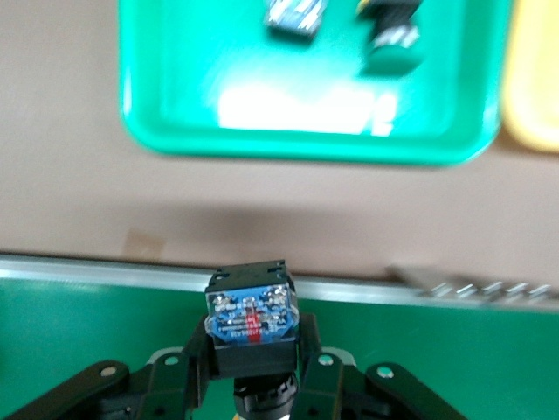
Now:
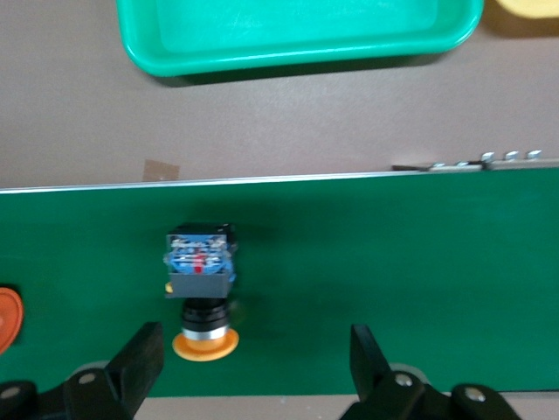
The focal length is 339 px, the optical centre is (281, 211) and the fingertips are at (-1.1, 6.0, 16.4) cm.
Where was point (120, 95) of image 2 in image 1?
[107, 159]
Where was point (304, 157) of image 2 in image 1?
[300, 248]
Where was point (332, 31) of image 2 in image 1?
[344, 125]
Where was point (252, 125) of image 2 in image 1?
[248, 209]
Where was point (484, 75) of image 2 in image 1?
[489, 189]
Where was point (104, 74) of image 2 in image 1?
[93, 136]
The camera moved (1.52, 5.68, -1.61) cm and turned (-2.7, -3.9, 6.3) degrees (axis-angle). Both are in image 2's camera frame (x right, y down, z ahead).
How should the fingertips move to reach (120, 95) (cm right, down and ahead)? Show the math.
Same point in image 1: (107, 159)
Lens distortion: small
Without the rotation = (107, 159) rotated by (2.7, 3.9, -6.3) degrees = (129, 162)
Shift in y = 162 − 95 = 67 px
Pixels from centre = 162 − 211 = -49 px
Depth = (focal length × move down − pixels from centre × move ahead) ÷ shift = (339 × 5.68 − (-49) × (-1.61)) ÷ 67 = (1925.52 − 78.89) ÷ 67 = 1846.63 ÷ 67 = 27.6 cm
Right of the camera ≈ -13.3 cm
Down from the camera ≈ -9.5 cm
From the fingertips = (right, down, depth) − fingertips = (-13.3, -9.5, 27.6) − (-1.1, 6.0, 16.4) = (-12.2, -15.5, 11.2) cm
If I closed now, would that point be between the fingertips? no
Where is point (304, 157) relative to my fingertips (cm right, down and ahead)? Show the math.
Same point in image 1: (300, 248)
Lens distortion: small
Without the rotation = (300, 248) rotated by (2.7, 3.9, -6.3) degrees = (326, 229)
Shift in y = 229 − 157 = 72 px
Pixels from centre = 229 − 211 = 18 px
Depth = (focal length × move down − pixels from centre × move ahead) ÷ shift = (339 × 5.68 − 18 × (-1.61)) ÷ 72 = (1925.52 − (-28.98)) ÷ 72 = 1954.5 ÷ 72 = 27.1 cm
Right of the camera = (x − centre x) × depth ÷ focal length = (304 − 281) × 27.1 ÷ 339 = 1.8 cm
Down from the camera = (y − centre y) × depth ÷ focal length = (157 − 211) × 27.1 ÷ 339 = -4.3 cm
From the fingertips = (right, down, depth) − fingertips = (1.8, -4.3, 27.1) − (-1.1, 6.0, 16.4) = (2.9, -10.3, 10.7) cm
If I closed now, would that point be between the fingertips? no
